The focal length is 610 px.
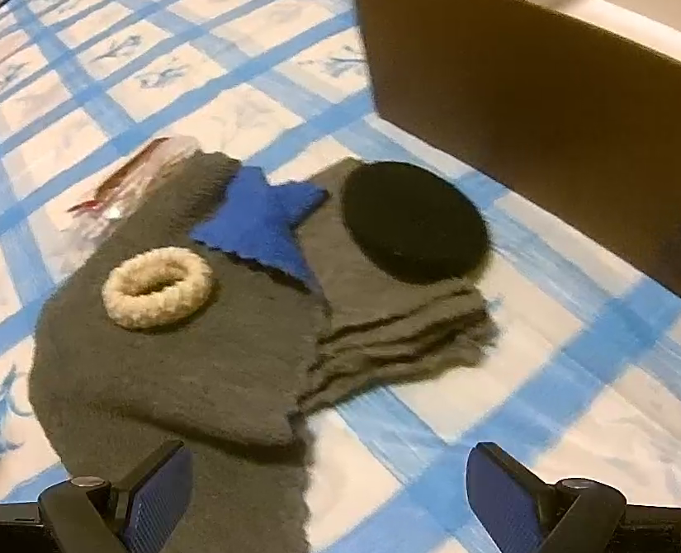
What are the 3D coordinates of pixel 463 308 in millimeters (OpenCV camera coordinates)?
(54, 14, 271)

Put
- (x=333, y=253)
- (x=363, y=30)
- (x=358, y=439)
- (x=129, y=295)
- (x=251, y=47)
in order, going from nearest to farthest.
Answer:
(x=358, y=439), (x=129, y=295), (x=333, y=253), (x=363, y=30), (x=251, y=47)

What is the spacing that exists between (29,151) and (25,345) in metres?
0.22

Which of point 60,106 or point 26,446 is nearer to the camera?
point 26,446

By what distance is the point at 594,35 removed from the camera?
220mm

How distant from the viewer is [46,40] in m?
0.64

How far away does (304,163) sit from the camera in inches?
14.95

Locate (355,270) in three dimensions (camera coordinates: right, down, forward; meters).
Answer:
(0.007, -0.003, 0.303)

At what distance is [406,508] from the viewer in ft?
0.76

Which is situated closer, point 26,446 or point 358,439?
point 358,439

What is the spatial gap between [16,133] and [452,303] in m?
0.44

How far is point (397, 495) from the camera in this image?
9.34 inches

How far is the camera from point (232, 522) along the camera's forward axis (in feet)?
0.76

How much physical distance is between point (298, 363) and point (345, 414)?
0.03 metres

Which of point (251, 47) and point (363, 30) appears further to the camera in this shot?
point (251, 47)

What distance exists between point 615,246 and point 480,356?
9.3 cm

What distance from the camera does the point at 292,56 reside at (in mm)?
473

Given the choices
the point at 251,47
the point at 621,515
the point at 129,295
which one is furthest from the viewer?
the point at 251,47

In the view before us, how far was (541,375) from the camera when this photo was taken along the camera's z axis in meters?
0.26

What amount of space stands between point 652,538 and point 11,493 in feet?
0.96

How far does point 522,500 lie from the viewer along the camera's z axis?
100mm

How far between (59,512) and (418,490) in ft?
0.59

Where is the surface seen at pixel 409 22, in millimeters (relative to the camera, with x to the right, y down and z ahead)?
(37, -135, 309)
